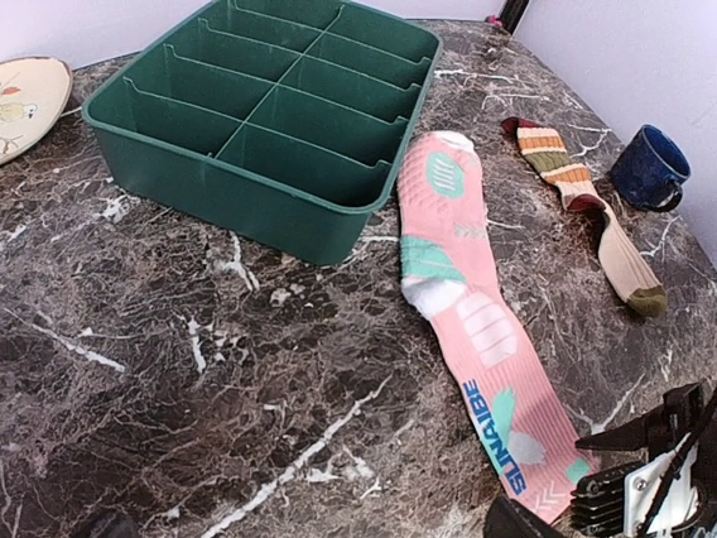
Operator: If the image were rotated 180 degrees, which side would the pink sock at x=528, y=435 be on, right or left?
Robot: left
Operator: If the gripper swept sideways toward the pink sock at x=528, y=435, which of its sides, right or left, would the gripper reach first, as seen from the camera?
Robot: left
